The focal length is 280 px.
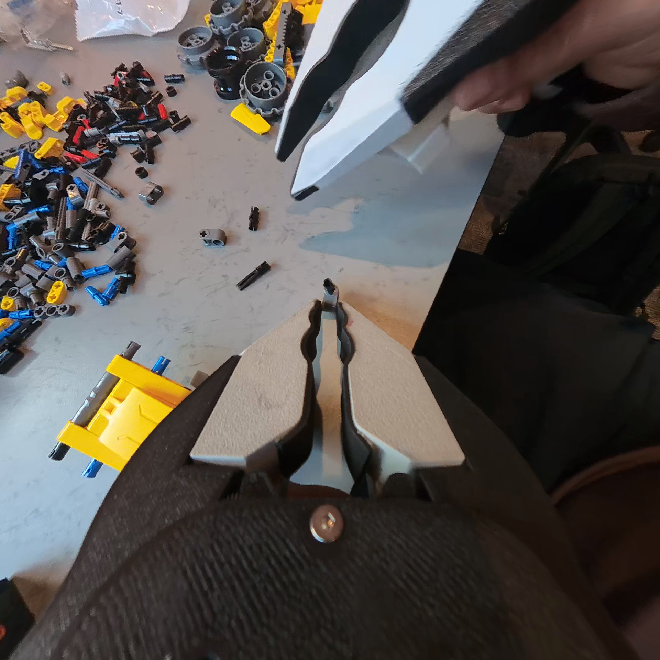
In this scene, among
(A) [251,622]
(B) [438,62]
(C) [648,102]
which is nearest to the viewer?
(A) [251,622]

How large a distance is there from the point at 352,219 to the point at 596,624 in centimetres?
18.1

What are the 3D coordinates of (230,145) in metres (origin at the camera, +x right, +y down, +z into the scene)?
(-0.075, -0.139, 0.209)

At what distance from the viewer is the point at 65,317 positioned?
0.17m

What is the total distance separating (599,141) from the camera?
783mm

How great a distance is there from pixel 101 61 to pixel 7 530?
0.37 meters

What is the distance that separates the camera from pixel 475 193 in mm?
176

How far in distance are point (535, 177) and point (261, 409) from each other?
1.29m

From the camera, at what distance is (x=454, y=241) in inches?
6.54

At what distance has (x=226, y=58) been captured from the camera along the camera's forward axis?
0.721 feet

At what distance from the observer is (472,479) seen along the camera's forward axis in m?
0.06

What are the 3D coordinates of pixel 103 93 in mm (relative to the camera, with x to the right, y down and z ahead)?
(-180, -189, 221)

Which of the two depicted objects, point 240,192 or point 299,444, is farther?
point 240,192

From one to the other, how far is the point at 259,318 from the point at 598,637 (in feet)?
0.51

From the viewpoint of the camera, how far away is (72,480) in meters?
0.14

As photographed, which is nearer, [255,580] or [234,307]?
[255,580]

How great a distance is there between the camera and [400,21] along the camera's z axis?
9.7 centimetres

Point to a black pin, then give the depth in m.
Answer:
[329, 293], 0.148 m
